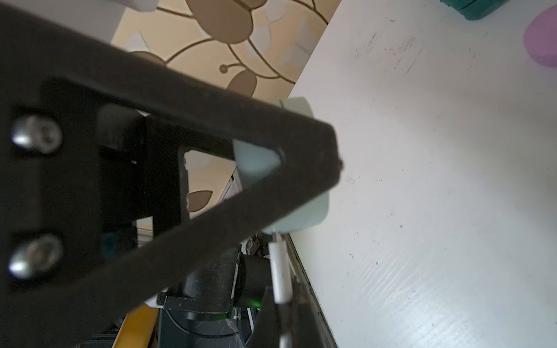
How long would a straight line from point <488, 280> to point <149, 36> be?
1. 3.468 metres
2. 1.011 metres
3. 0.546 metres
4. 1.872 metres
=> 3. 0.546 metres
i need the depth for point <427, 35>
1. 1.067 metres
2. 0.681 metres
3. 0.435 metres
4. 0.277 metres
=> 4. 0.277 metres
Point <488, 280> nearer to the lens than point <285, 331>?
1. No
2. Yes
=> 1. No
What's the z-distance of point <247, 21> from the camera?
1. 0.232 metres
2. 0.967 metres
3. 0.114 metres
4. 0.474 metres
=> 4. 0.474 metres
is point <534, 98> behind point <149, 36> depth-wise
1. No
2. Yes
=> 1. No
